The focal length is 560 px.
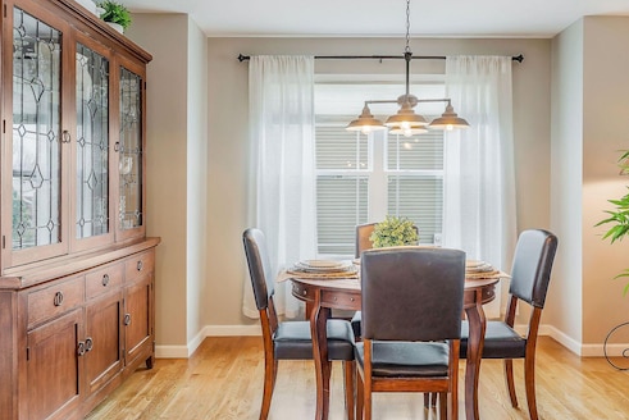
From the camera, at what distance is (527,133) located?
4.83 metres

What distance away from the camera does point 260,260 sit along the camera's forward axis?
3.04 meters

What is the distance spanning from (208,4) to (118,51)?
0.81m

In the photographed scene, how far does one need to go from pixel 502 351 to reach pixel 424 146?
2.51 meters

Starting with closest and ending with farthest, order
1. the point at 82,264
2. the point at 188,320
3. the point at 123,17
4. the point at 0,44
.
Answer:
the point at 0,44 < the point at 82,264 < the point at 123,17 < the point at 188,320

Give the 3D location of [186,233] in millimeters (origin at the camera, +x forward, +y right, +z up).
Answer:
(4368, -980, -180)

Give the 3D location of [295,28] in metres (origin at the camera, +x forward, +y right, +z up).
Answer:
(4.66, -0.16, 1.52)

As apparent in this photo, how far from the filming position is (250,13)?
4.27 m

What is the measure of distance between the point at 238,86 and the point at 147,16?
3.05 feet

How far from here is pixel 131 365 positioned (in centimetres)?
370

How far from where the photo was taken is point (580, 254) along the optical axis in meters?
4.28

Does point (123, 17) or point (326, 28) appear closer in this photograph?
point (123, 17)

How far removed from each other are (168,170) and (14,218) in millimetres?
1874

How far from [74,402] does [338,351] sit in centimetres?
137

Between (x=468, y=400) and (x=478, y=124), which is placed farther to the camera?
(x=478, y=124)

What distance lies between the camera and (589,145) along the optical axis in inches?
166

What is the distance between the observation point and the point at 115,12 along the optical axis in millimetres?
3704

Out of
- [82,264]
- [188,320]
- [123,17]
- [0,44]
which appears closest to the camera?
[0,44]

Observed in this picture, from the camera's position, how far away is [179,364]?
424 centimetres

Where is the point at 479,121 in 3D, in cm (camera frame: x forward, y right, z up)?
(471, 141, 76)

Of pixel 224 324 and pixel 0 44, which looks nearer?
pixel 0 44

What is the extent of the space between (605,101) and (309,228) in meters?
2.58

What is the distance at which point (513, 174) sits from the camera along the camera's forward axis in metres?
4.72
